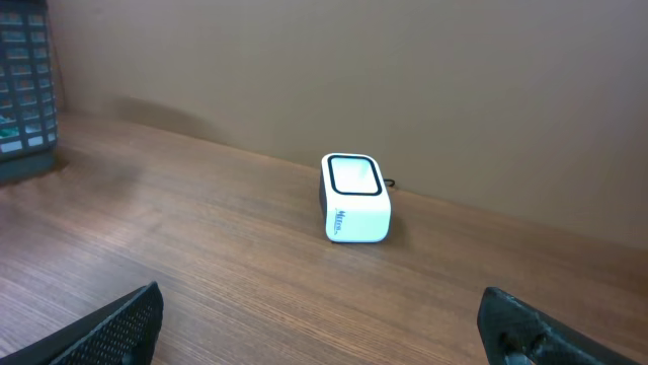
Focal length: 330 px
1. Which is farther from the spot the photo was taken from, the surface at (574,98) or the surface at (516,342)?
The surface at (574,98)
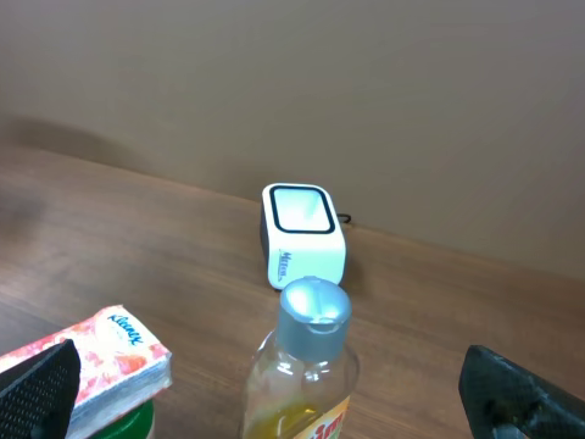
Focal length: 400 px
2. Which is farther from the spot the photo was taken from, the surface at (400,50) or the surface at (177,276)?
The surface at (400,50)
